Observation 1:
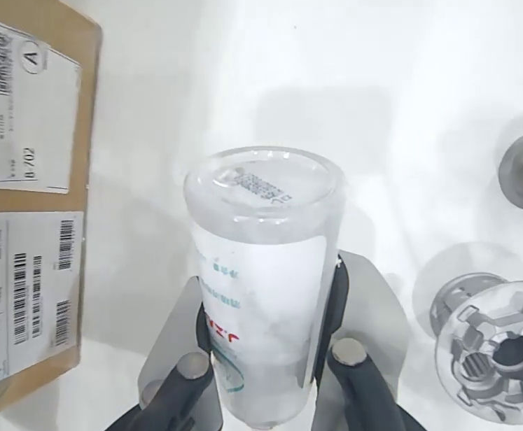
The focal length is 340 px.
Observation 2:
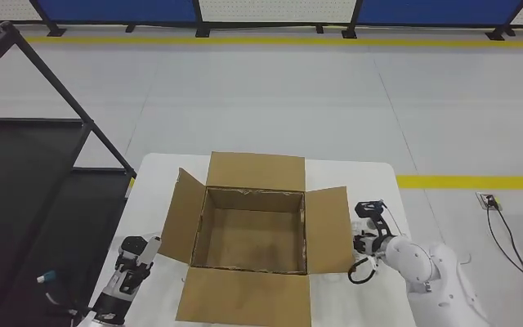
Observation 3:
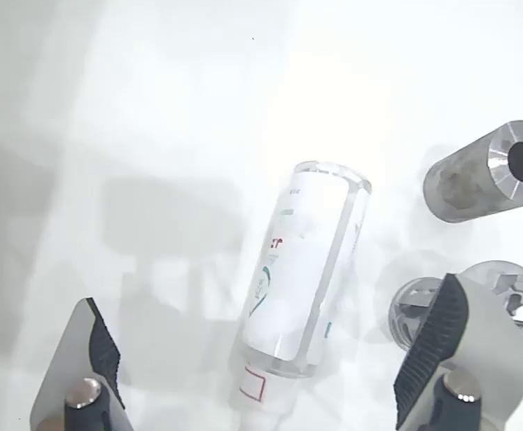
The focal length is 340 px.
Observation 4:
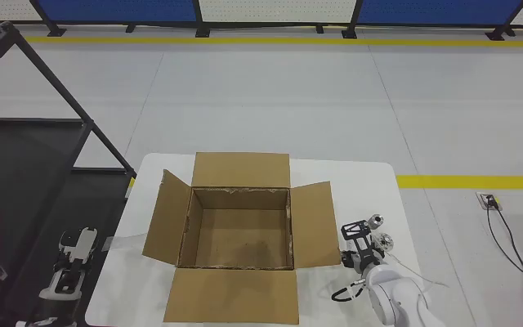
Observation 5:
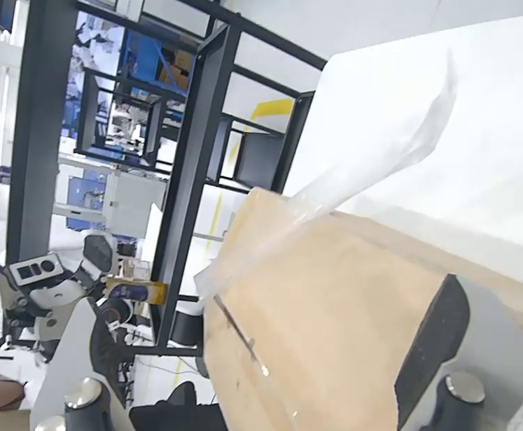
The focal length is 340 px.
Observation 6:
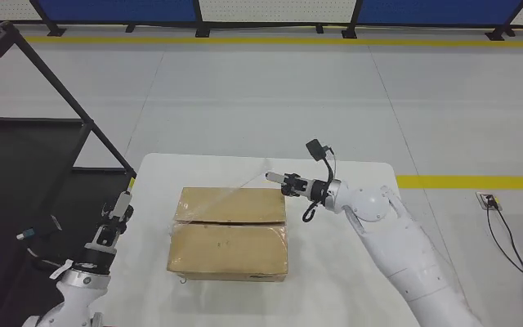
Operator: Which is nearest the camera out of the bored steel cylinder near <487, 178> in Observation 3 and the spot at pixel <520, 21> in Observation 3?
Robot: the bored steel cylinder near <487, 178> in Observation 3
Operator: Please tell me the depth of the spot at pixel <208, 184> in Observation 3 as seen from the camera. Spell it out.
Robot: seven inches
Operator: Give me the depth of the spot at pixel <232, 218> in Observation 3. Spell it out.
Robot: seven inches
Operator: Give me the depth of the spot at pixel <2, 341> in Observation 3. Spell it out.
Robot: six inches
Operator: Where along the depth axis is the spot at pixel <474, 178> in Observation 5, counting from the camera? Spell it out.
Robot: twelve inches
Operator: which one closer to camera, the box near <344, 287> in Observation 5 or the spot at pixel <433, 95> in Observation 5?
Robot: the box near <344, 287> in Observation 5
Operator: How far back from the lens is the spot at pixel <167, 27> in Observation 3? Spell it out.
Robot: eight inches
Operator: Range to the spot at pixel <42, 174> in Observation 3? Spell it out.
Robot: seven inches
